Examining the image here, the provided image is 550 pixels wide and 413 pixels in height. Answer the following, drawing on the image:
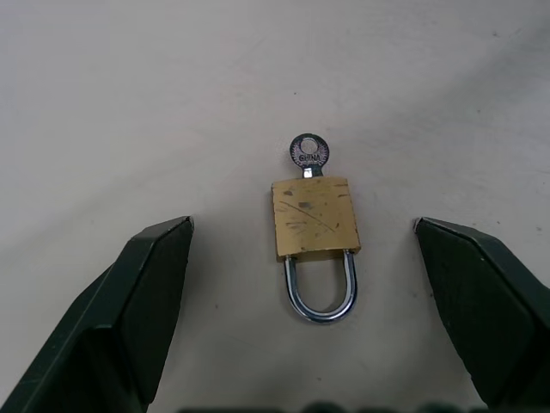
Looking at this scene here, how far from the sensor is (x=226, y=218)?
0.344 ft

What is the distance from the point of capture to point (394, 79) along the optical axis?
12.6 centimetres

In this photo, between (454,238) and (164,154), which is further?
(164,154)

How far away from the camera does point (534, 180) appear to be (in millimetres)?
109

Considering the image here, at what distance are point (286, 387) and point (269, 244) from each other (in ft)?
0.126

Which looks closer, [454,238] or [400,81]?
[454,238]

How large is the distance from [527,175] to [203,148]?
0.108m

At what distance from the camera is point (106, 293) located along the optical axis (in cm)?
6.2

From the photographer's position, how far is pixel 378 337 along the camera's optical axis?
0.090 meters

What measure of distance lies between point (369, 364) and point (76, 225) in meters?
0.094

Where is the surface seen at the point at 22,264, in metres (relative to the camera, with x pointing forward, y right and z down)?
(0.098, -0.074, 0.016)

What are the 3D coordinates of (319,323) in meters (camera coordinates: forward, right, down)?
(0.092, 0.012, 0.031)

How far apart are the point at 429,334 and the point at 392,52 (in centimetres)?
10.4

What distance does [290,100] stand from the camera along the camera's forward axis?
123 millimetres

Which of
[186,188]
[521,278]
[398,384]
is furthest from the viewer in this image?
[186,188]

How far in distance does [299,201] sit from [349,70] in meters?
0.062

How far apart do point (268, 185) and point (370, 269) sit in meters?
0.040

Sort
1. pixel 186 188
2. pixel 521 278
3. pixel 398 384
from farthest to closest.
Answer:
1. pixel 186 188
2. pixel 398 384
3. pixel 521 278

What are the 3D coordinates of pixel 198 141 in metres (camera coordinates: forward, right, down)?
(0.116, -0.026, -0.023)

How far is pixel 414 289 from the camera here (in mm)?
95

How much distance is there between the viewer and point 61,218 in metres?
0.105

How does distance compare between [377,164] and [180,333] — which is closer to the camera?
[180,333]

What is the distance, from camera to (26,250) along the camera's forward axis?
0.100m
